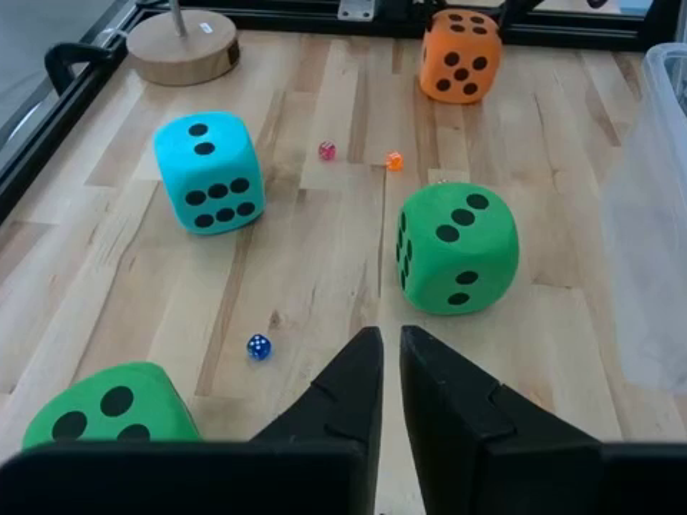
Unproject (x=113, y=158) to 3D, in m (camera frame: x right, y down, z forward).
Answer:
(-0.246, -0.107, 0.499)

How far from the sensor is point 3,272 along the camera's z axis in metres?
0.404

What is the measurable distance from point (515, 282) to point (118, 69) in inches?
22.01

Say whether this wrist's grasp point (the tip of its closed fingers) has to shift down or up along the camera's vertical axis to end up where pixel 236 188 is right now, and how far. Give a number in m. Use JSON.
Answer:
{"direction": "up", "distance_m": 0.079}

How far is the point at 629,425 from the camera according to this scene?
32.3 centimetres

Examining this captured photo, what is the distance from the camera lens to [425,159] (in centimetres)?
50.1

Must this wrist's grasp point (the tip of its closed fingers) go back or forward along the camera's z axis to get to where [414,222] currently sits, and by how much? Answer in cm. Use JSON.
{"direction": "forward", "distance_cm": 23.4}

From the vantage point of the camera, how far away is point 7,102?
2.034m

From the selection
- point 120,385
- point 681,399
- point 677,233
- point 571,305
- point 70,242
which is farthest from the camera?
point 70,242

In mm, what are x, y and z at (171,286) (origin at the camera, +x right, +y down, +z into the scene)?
(-147, 25, 396)

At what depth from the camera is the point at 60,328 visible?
14.59 inches

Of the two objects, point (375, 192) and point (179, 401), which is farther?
point (375, 192)

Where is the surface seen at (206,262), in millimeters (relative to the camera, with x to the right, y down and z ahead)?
(-121, 4, 413)

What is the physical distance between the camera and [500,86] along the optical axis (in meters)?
0.591

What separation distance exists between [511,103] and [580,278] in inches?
10.46

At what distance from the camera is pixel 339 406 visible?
0.067 m

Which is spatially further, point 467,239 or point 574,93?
point 574,93

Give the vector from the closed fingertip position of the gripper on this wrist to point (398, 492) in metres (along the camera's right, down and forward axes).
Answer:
(0.024, 0.132, 0.187)

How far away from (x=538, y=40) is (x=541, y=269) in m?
0.414

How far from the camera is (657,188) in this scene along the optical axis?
344 millimetres

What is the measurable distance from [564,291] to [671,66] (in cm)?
19.9

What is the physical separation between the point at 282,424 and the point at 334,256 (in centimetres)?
35.5

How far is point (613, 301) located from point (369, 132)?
30.3 centimetres

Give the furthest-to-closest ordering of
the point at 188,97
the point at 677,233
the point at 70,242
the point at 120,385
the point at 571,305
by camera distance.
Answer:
the point at 188,97 > the point at 70,242 > the point at 571,305 > the point at 677,233 > the point at 120,385

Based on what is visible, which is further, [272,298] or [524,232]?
[524,232]

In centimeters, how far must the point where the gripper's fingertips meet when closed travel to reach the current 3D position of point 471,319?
28.5

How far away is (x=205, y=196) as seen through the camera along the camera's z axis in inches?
15.41
